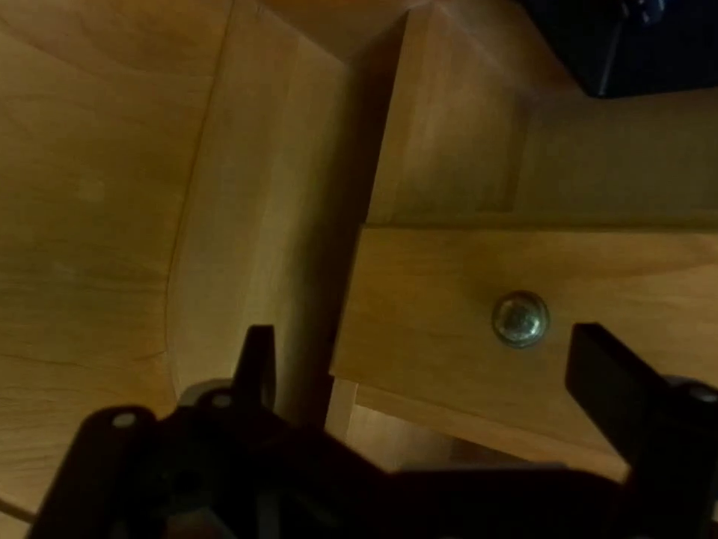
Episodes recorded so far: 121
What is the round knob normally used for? It is gripped to pull something open or push it closed.
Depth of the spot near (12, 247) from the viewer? 26.5 centimetres
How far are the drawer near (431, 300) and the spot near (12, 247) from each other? 20.8 centimetres
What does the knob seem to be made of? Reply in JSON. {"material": "metal"}
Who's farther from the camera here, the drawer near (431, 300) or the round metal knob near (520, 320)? the drawer
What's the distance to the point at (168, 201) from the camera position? 32.4 centimetres
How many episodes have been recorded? 121 episodes
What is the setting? It is a dimly lit close-up of light brown wooden furniture.
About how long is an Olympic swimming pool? 50 metres
